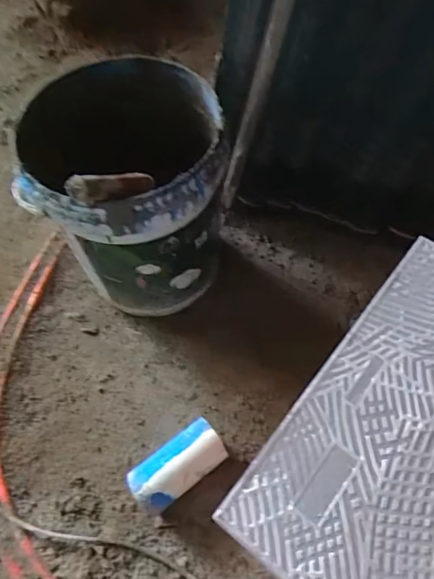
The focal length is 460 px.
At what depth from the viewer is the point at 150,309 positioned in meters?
0.882

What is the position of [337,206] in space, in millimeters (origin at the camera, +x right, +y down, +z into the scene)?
(236, -162, 901)

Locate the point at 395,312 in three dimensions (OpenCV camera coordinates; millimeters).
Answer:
(203, 26, 526)

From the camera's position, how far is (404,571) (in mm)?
402

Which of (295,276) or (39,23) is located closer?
(295,276)

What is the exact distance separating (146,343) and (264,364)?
22.9 centimetres

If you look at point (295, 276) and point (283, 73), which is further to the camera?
point (295, 276)

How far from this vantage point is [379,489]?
43.6 centimetres

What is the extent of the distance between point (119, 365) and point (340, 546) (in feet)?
1.788

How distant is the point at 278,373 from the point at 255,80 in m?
0.509

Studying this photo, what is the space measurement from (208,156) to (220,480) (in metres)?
0.512

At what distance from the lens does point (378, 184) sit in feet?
2.718

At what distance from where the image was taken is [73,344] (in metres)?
0.883

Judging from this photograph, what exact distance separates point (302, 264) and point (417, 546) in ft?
2.034

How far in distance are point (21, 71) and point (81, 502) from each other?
1.018 metres

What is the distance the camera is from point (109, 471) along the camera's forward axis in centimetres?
78.3

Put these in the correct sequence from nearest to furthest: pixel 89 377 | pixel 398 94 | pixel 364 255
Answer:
pixel 398 94, pixel 89 377, pixel 364 255

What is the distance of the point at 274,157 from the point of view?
33.36 inches

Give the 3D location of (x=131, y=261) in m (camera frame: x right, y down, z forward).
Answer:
(-0.132, -0.043, 0.717)

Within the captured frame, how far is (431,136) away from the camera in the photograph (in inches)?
28.10

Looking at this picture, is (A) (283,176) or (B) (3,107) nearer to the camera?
(A) (283,176)

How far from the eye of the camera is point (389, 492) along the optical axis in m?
0.435

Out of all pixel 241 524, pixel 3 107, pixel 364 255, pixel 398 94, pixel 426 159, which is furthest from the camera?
pixel 3 107
